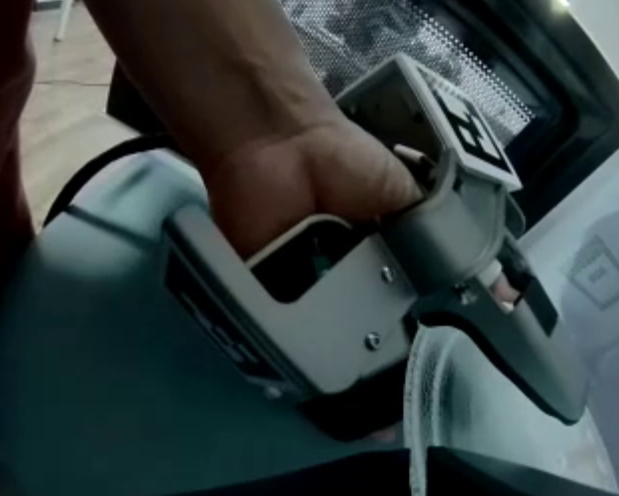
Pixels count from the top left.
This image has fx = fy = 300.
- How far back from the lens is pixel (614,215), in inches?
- It's roughly 6.5 in from the lens.
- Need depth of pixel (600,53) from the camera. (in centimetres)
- Its depth is about 12.4 cm.
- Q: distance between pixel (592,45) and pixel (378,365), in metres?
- About 0.229 m, straight-line.
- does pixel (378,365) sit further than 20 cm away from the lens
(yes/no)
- no
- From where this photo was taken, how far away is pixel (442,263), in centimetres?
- Pixel (442,263) sits about 9.0 cm away.
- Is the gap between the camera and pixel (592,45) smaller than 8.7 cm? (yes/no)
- no
